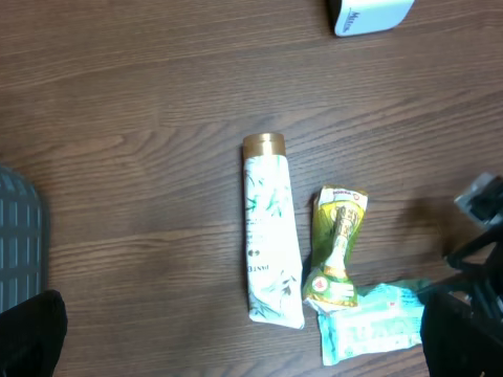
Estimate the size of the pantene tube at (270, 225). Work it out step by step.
Real size ≈ 20.3 cm
Opposite edges: (265, 133), (277, 323)
Size in the image = √((277 - 265)² + (323 - 133)²) = 190 px
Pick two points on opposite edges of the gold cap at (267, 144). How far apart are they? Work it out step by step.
Real size ≈ 4.6 cm
Opposite edges: (243, 146), (284, 143)
Size in the image = √((284 - 243)² + (146 - 143)²) = 41 px
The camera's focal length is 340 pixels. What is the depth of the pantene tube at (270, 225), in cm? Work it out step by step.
Depth = focal length × real size / size in the image = 340 × 20.3 / 190 = 36.3 cm
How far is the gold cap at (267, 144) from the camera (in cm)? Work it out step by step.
Depth = focal length × real size / size in the image = 340 × 4.6 / 41 = 38.1 cm
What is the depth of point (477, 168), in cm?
42.2
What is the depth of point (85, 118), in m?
0.420
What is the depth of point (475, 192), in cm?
31.6
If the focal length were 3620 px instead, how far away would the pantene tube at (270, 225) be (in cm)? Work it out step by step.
Depth = focal length × real size / size in the image = 3620 × 20.3 / 190 = 386.8 cm
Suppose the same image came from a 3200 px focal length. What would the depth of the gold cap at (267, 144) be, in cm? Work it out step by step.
Depth = focal length × real size / size in the image = 3200 × 4.6 / 41 = 359.0 cm
